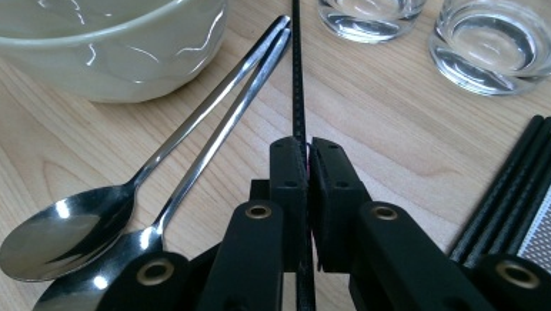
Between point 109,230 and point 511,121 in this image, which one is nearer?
point 109,230

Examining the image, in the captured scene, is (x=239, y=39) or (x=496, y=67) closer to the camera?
(x=496, y=67)

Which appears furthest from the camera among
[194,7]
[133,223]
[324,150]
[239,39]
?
[239,39]

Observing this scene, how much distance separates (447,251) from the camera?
12.8 centimetres

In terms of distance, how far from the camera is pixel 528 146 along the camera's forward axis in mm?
146

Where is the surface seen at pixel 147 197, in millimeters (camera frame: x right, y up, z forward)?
(-59, -19, 143)

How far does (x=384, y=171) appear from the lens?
0.477ft

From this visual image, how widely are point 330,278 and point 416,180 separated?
61 mm

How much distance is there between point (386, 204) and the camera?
0.07 meters

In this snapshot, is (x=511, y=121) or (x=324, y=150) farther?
(x=511, y=121)

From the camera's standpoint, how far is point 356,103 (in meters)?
0.16

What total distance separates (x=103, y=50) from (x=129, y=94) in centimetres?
3.6

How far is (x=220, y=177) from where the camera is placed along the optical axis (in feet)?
0.48

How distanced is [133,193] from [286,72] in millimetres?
102

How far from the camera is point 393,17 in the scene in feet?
0.58

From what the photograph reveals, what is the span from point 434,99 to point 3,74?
9.67 inches

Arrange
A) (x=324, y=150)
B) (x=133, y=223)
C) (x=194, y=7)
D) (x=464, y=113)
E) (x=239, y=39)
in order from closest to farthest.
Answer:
(x=324, y=150) < (x=194, y=7) < (x=133, y=223) < (x=464, y=113) < (x=239, y=39)

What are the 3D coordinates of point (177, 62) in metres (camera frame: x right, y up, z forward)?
(-0.043, 0.041, 0.136)

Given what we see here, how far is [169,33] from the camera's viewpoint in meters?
0.12

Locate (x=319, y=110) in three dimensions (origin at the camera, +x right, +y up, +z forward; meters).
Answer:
(0.023, 0.024, 0.163)

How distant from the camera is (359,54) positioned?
0.590 feet

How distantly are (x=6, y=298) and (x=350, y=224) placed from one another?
5.60 inches

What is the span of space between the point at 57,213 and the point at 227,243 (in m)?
0.11
